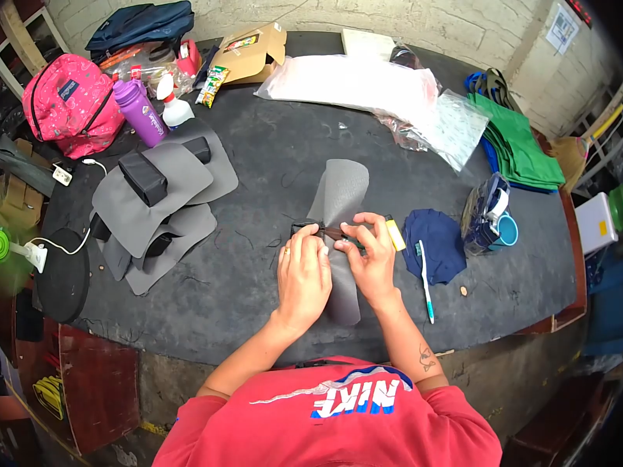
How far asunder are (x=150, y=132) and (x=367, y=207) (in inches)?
23.59

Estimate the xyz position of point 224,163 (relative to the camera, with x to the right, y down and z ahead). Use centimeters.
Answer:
(-20.6, -16.9, 53.2)

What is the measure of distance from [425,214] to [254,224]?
1.290 feet

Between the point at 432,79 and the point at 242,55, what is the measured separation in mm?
548

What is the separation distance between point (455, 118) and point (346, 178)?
60.8cm

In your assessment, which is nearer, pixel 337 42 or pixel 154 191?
pixel 154 191

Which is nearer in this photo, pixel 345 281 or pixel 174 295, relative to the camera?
pixel 345 281

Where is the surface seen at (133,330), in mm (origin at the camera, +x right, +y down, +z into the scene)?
(-397, 224, 400)

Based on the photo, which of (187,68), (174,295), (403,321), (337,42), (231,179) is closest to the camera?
(403,321)

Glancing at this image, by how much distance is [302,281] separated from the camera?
0.952ft

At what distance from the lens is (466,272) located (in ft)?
1.606

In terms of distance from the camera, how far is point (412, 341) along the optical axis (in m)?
0.326

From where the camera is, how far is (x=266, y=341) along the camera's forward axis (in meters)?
0.301

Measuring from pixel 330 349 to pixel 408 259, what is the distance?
0.250m

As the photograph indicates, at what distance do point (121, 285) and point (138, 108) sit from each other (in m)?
0.440

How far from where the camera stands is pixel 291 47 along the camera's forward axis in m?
0.718

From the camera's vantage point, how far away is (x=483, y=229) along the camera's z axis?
1.373 feet

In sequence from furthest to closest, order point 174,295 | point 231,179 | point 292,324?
point 231,179 > point 174,295 > point 292,324

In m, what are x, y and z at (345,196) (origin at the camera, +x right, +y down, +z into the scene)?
(0.050, -0.053, 0.343)

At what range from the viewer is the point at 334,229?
35.7 cm

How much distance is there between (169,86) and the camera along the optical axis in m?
0.416

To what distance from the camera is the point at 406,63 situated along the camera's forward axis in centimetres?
59.8
